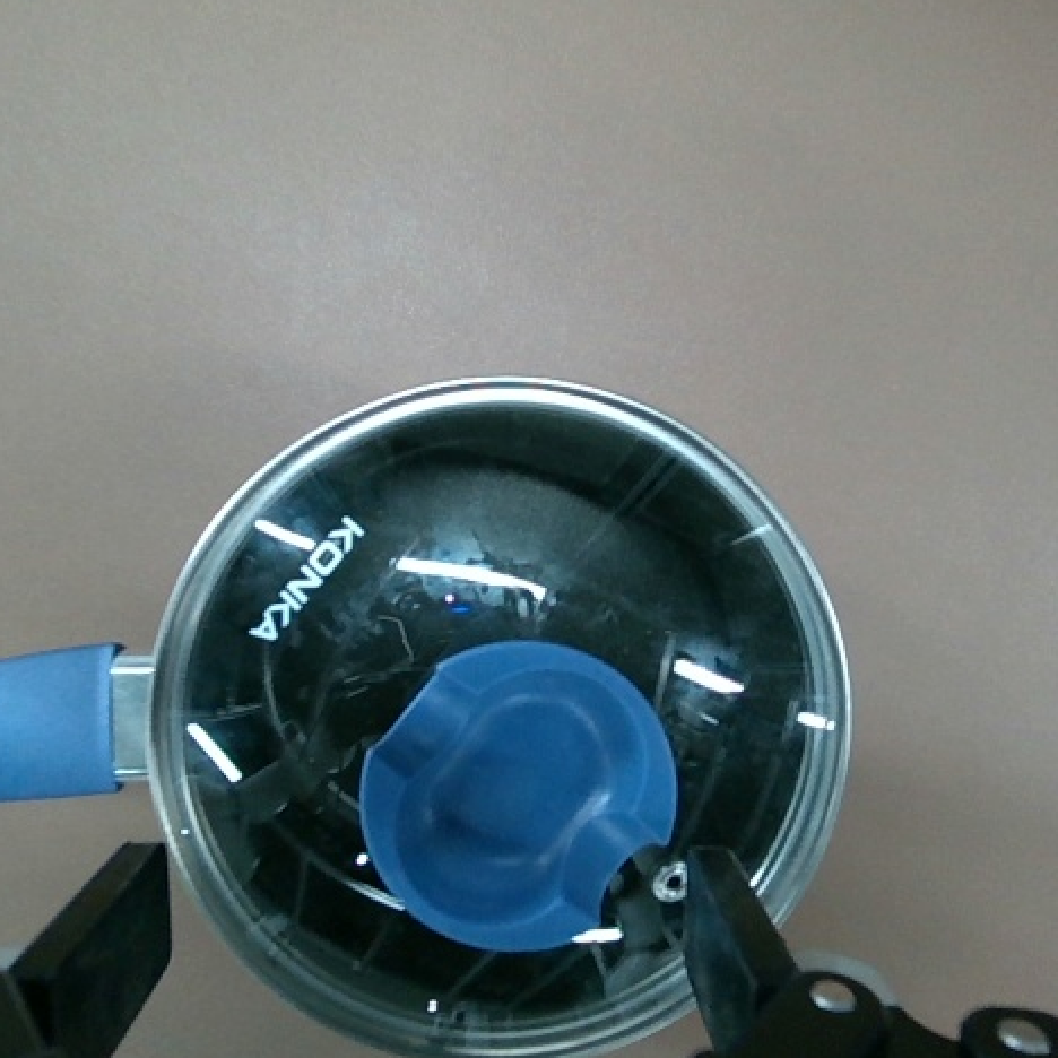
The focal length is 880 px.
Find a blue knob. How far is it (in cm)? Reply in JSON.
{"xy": [521, 787], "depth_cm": 17.3}
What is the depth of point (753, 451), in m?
0.301
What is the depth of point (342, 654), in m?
0.201
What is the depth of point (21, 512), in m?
0.293
